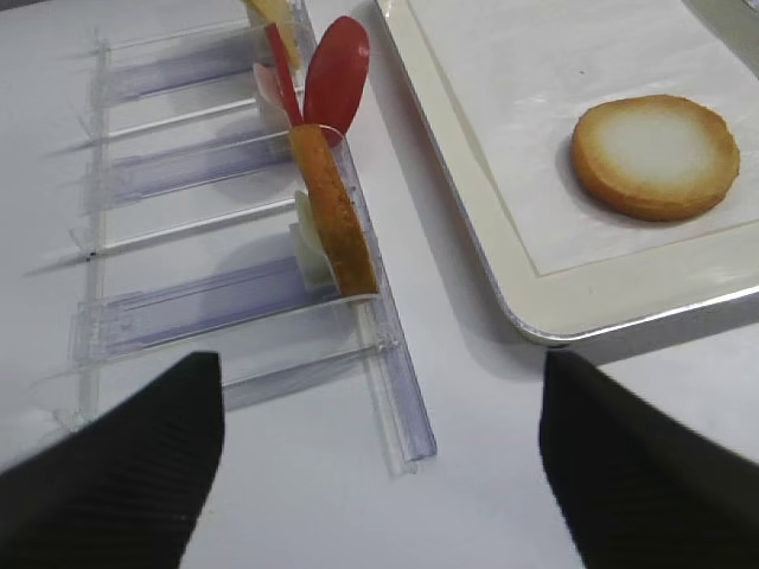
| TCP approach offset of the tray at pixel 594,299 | 7.6 inches |
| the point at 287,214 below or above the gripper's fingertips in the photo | Above |
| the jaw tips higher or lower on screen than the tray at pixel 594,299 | Lower |
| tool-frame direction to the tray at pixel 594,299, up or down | Down |
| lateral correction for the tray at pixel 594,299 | Right |
